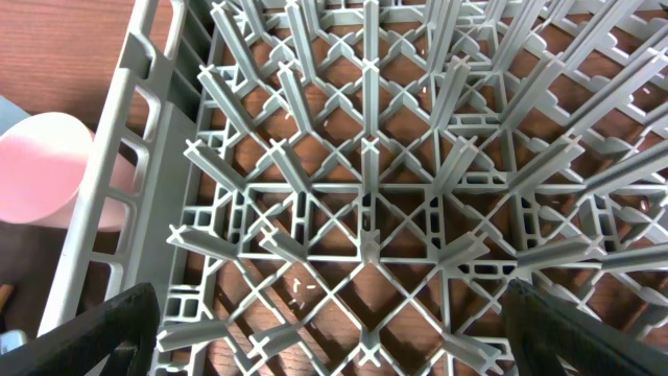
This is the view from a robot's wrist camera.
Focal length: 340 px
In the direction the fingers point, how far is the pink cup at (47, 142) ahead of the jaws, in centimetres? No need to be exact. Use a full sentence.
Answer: Only counting the approach direction, the pink cup at (47, 142) is forward of the fingertip plane by 14 cm.
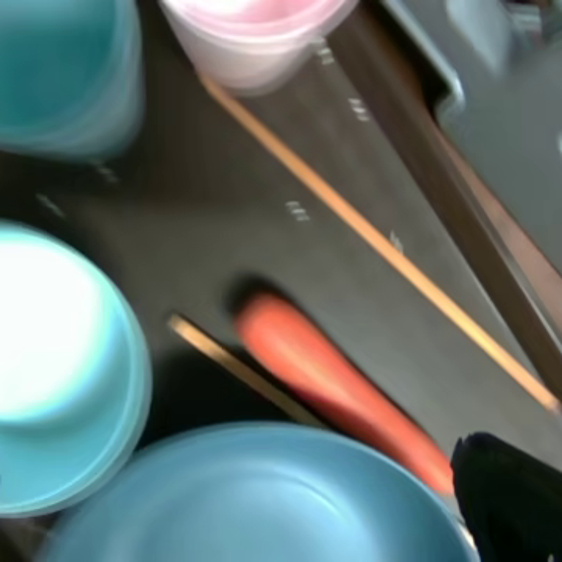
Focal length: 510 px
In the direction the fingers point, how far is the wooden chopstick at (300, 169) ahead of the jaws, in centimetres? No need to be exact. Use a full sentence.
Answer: Only counting the approach direction, the wooden chopstick at (300, 169) is forward of the fingertip plane by 18 cm.
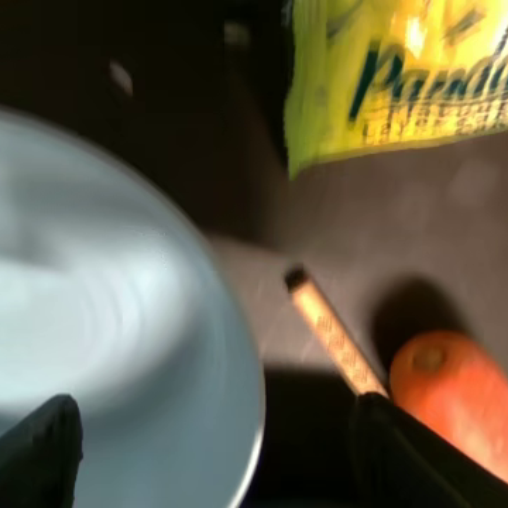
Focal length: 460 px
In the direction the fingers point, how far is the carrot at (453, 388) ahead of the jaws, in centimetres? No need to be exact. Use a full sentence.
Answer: Only counting the approach direction, the carrot at (453, 388) is forward of the fingertip plane by 2 cm.
